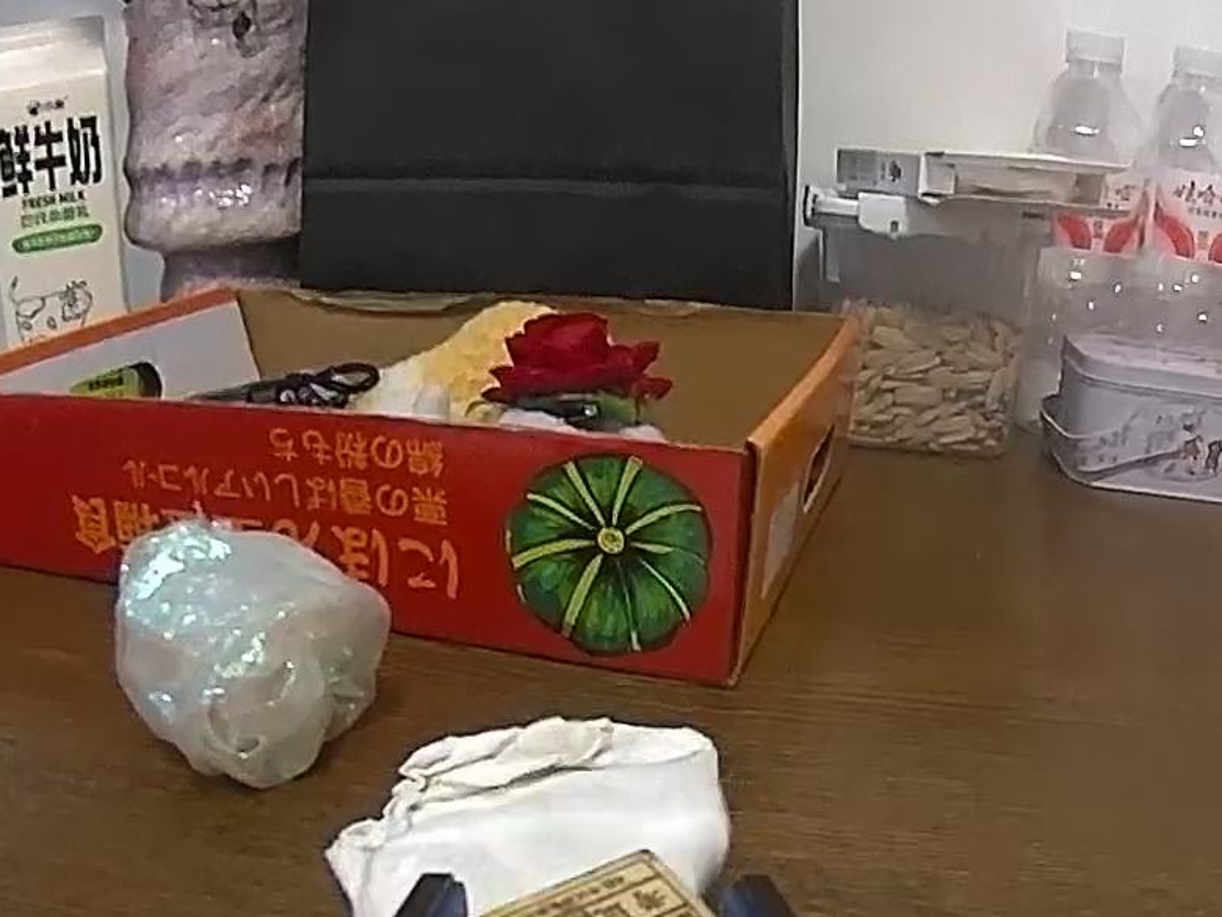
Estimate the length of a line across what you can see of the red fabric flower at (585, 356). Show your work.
Physical span ≈ 4.9 cm
Edges: (509, 358), (656, 356)
Span in the image = √((656 − 509)² + (358 − 356)²) = 147 px
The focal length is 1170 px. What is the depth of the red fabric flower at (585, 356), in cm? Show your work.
Distance = focal length × physical span ÷ span in the image = 1170 × 4.9 ÷ 147 = 39.0 cm
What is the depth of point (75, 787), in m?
0.272
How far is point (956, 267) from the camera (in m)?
0.509
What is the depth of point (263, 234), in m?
0.577
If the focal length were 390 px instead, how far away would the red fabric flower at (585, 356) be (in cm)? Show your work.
Distance = focal length × physical span ÷ span in the image = 390 × 4.9 ÷ 147 = 13.0 cm
